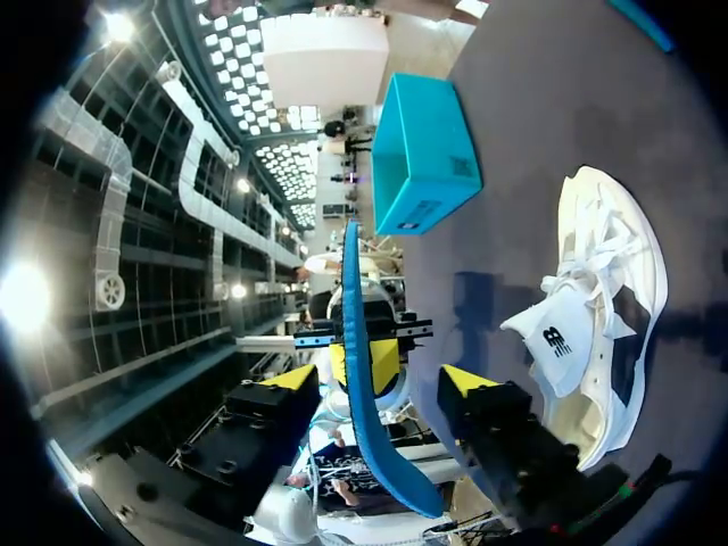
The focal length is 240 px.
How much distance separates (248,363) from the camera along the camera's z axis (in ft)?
19.452

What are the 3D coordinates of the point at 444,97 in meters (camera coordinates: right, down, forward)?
(0.137, -0.388, 0.387)

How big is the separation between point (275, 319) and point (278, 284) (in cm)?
114.5

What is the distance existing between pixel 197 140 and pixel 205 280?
3297 mm

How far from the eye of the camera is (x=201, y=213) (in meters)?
4.099

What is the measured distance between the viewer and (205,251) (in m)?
4.584

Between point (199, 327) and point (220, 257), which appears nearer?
point (199, 327)

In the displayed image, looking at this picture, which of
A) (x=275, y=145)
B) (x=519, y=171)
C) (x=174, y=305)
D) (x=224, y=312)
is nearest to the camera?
(x=519, y=171)

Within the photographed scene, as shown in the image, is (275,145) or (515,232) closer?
(515,232)

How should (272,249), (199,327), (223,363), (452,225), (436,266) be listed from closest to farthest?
1. (452,225)
2. (436,266)
3. (199,327)
4. (223,363)
5. (272,249)

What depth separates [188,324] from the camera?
389.8cm

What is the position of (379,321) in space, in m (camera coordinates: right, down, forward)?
(0.000, 0.040, 0.229)

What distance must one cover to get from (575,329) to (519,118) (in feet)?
1.038

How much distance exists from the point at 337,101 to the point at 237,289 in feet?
18.542

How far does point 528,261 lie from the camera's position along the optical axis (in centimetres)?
29.2

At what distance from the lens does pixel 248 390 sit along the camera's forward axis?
0.233 ft

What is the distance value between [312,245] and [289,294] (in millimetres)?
1830

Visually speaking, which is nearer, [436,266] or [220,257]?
[436,266]

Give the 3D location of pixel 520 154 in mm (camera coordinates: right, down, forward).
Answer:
(205, -183, 270)

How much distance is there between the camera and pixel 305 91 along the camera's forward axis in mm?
4008

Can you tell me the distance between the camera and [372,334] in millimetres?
221

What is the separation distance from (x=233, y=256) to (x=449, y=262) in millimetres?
6867

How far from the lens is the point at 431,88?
1.267 ft
